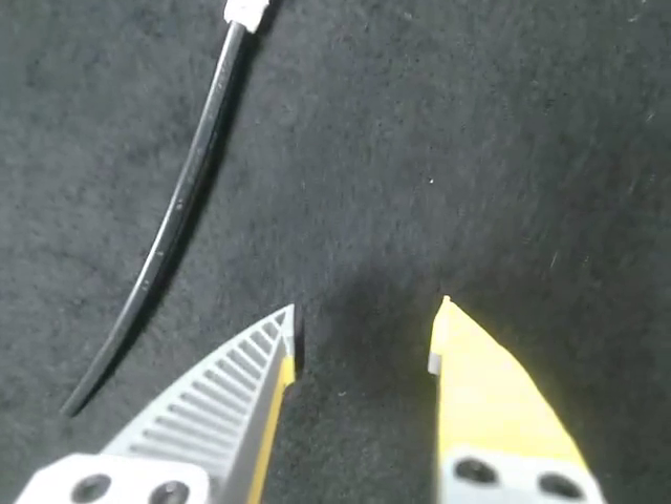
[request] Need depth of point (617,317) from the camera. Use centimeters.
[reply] 15.2 centimeters
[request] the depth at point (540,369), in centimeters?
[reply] 15.2 centimeters
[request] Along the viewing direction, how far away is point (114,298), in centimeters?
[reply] 14.8 centimeters
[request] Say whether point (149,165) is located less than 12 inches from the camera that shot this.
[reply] Yes
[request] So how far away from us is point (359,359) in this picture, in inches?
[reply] 5.9 inches
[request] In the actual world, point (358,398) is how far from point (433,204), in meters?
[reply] 0.066 meters
